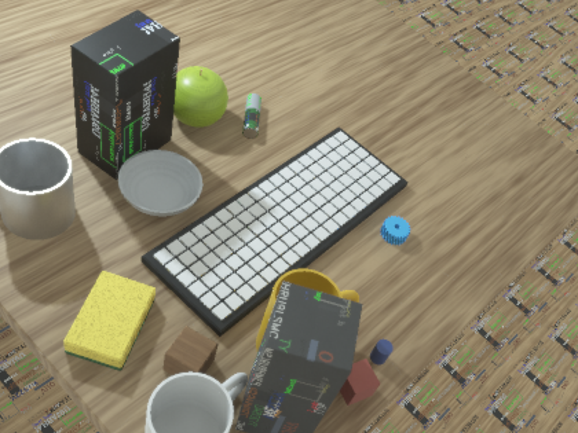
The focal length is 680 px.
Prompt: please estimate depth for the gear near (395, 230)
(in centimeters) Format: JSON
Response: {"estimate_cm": 86.8}

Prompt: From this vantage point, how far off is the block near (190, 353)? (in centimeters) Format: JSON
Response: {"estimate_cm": 68.1}

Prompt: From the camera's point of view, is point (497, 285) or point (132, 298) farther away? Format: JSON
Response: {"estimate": "point (497, 285)"}

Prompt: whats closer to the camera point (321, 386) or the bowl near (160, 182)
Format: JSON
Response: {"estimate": "point (321, 386)"}

